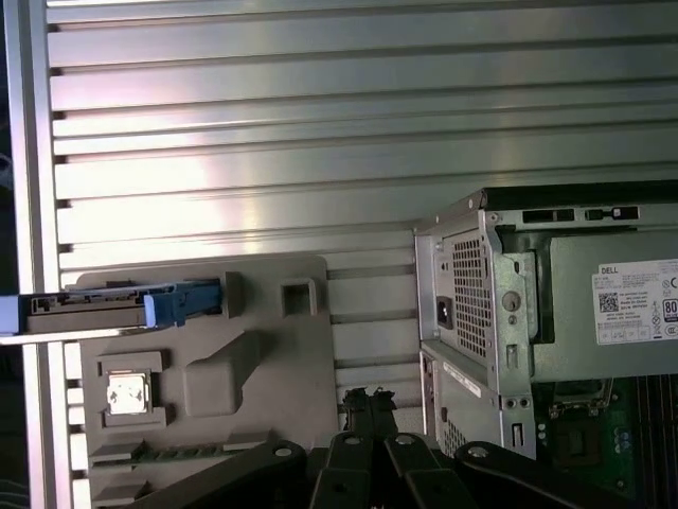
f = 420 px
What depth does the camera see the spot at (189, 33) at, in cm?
37.4cm
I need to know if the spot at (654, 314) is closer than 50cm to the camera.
yes
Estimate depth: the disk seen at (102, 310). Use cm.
21.6cm
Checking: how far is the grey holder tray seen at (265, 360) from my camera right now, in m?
0.363m
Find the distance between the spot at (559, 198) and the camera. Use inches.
8.2in
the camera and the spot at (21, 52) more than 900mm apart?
no
